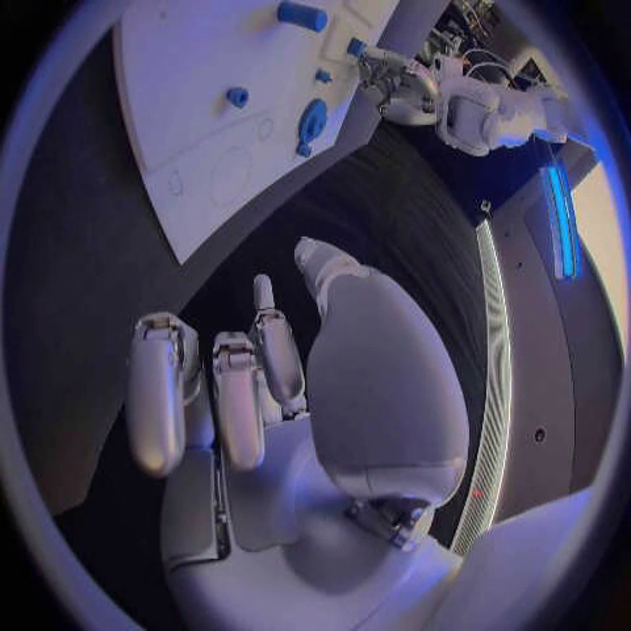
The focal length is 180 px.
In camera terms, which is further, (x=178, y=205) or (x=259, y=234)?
(x=259, y=234)

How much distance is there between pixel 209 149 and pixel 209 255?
0.145 meters

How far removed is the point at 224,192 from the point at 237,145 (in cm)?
4.9

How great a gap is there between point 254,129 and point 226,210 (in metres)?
0.091

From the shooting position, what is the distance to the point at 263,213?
0.320 meters

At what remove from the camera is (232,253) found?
0.302 m

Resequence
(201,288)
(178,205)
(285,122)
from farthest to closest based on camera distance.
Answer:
(201,288), (285,122), (178,205)

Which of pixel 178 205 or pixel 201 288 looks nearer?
pixel 178 205

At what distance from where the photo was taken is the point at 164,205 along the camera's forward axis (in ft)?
0.372

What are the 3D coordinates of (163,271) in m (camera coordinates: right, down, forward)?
(-0.173, -0.041, 0.164)

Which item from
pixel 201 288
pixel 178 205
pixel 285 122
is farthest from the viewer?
pixel 201 288

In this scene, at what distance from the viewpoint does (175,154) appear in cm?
9.3

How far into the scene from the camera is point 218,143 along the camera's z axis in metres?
0.125

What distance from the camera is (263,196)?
0.918ft

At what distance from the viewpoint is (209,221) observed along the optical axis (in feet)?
0.608

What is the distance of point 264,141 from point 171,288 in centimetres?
19.5

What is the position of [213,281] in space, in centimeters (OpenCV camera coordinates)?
(-16.9, -4.6, 27.9)

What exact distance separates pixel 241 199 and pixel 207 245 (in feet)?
0.235

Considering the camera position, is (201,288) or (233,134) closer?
(233,134)

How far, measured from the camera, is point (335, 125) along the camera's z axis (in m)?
0.295

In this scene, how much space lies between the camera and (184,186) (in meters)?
0.121

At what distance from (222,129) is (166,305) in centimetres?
19.1

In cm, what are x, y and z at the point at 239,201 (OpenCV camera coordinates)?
(-9.9, -12.7, 21.7)
